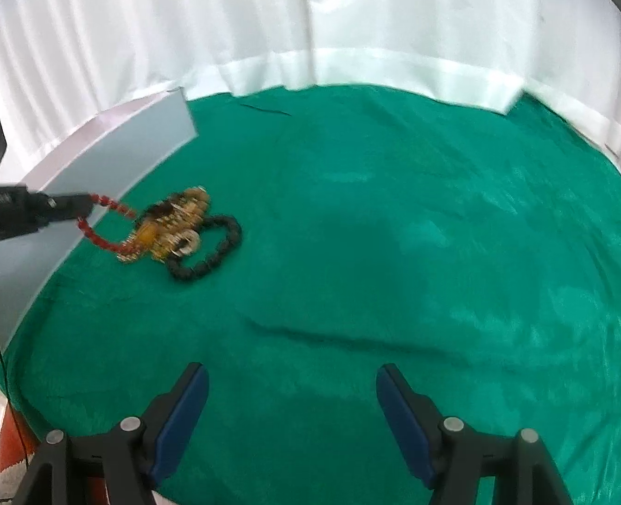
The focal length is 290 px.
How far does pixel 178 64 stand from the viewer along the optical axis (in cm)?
54.7

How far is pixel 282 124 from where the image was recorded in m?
0.413

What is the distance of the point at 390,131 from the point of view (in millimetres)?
356

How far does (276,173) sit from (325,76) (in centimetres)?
37.7

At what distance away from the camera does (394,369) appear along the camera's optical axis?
9.6 centimetres

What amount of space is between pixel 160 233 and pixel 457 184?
30.6 centimetres

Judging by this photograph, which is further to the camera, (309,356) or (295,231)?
(295,231)

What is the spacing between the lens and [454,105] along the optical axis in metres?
0.450

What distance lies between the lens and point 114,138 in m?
0.293

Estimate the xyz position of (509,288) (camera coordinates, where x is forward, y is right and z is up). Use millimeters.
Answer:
(182, 157, -23)

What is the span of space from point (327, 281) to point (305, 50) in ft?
1.754

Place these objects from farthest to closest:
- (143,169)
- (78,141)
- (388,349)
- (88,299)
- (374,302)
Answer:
(78,141)
(143,169)
(88,299)
(374,302)
(388,349)

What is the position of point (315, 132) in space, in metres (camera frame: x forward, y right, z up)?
(0.376, 0.009, 0.170)

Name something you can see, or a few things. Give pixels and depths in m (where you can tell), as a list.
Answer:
- red bead bracelet (104, 233)
- white box wall (110, 172): 0.304 m
- green cloth (389, 246): 0.217 m
- black bead bracelet (218, 254)

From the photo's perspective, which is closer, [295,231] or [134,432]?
[134,432]

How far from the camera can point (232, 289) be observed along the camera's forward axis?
0.203 metres

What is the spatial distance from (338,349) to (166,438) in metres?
0.122

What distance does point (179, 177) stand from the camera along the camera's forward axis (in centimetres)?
34.2
